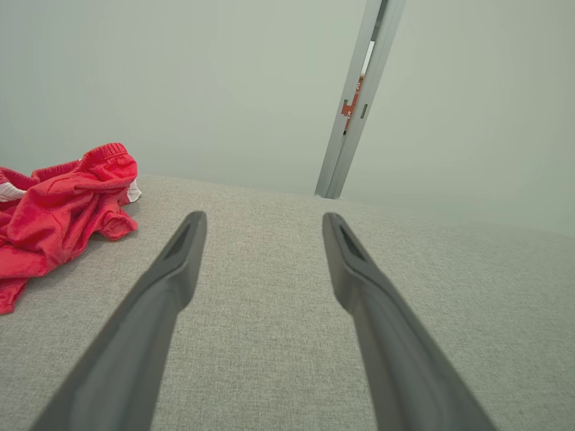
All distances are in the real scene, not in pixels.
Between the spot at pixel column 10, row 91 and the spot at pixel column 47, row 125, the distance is 11 centimetres.
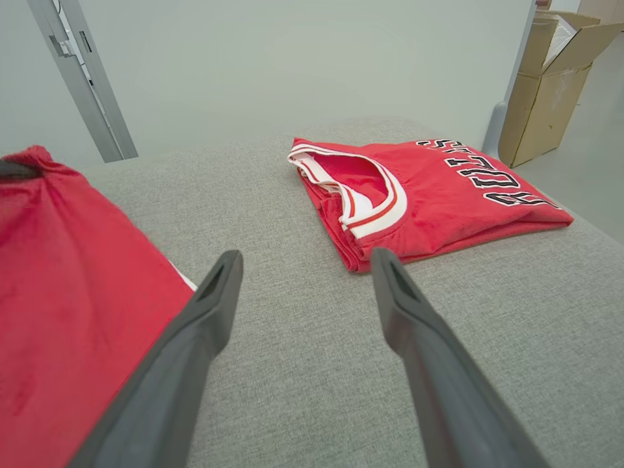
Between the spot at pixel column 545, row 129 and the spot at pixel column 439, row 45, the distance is 63 centimetres.
